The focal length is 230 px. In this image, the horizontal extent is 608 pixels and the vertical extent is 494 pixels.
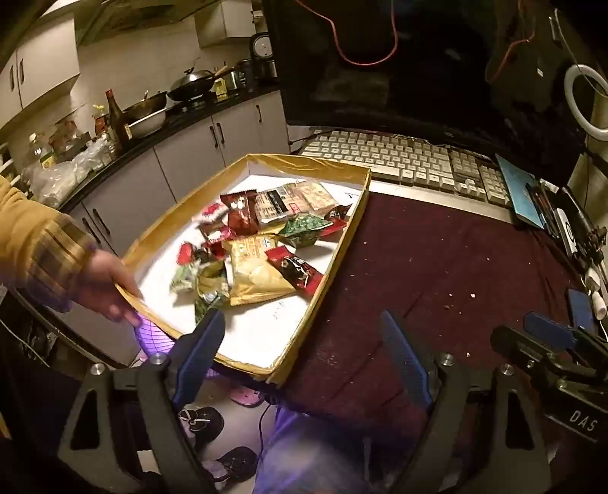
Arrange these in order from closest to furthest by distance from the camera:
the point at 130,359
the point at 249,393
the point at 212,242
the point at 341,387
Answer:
the point at 341,387, the point at 212,242, the point at 249,393, the point at 130,359

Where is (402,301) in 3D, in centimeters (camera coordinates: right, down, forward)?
(9.9, 5.0, 21.1)

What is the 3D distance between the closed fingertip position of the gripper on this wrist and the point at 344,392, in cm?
8.9

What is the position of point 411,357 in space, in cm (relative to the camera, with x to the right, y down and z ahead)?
(4.1, 4.0, 7.4)

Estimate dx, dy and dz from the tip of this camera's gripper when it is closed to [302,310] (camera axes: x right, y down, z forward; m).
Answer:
(0.001, 0.021, 0.084)

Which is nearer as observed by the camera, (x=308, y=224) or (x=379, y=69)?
(x=308, y=224)

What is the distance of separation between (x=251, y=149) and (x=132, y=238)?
901 millimetres

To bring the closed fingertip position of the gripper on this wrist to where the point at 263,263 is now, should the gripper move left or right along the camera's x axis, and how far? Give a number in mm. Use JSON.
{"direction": "left", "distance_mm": 37}

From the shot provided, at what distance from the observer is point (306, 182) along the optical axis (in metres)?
0.33

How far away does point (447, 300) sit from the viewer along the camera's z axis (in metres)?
0.20

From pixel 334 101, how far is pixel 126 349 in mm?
1255

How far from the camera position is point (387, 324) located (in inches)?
4.00

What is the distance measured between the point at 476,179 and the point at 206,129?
1.14 m

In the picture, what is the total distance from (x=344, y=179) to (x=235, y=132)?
109.0cm

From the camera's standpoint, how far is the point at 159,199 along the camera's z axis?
0.87 m

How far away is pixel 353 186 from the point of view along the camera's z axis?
0.35 m

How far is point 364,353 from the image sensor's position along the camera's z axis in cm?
18.0

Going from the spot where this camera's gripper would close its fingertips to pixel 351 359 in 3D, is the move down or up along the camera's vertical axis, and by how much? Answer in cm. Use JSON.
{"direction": "down", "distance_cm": 5.6}

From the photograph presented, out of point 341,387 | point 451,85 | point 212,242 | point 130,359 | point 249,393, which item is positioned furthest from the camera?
point 130,359

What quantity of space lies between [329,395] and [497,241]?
30.5 centimetres

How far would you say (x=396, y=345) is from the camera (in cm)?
9.0

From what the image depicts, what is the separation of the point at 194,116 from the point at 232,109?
0.943 feet

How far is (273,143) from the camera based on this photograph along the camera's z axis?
5.070 ft

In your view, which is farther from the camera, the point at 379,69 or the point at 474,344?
the point at 379,69

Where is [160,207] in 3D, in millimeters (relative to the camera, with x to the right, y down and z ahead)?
(-619, -192, 884)

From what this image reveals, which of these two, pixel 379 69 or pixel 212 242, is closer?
pixel 212 242

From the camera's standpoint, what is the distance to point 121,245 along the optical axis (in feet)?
2.41
